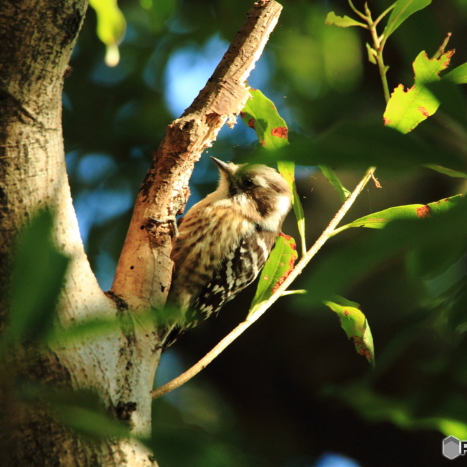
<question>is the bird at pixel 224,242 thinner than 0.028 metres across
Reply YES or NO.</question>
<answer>NO</answer>
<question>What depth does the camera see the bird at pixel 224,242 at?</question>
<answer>0.536 metres</answer>
